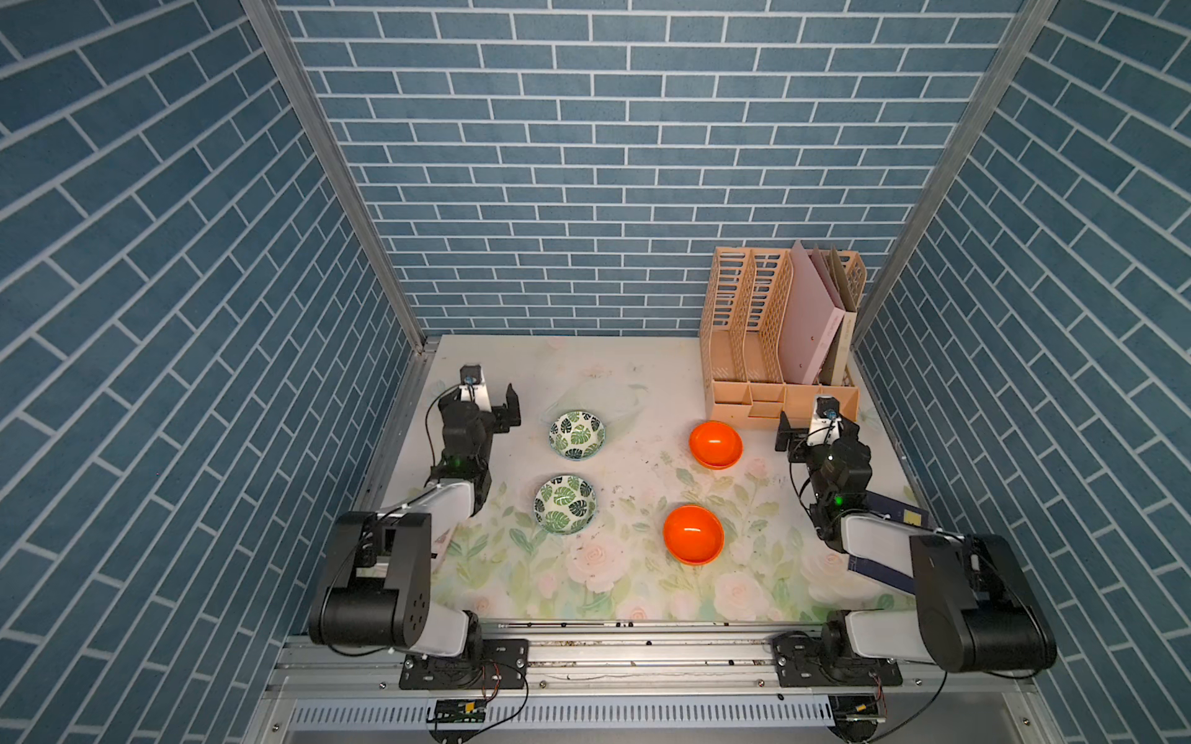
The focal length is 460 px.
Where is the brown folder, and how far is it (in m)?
(837, 357), 0.957 m
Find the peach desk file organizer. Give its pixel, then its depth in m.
(856, 269), 1.045 m
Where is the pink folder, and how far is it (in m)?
(816, 313), 0.875 m
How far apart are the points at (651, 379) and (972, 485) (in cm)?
68.1
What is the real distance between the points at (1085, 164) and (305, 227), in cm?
125.3
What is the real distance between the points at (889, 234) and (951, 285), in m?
0.20
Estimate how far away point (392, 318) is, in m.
1.16
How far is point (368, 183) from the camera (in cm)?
93.5
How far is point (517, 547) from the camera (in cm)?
87.9
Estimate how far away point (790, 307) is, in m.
1.04
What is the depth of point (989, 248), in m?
0.82
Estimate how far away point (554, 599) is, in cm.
82.0
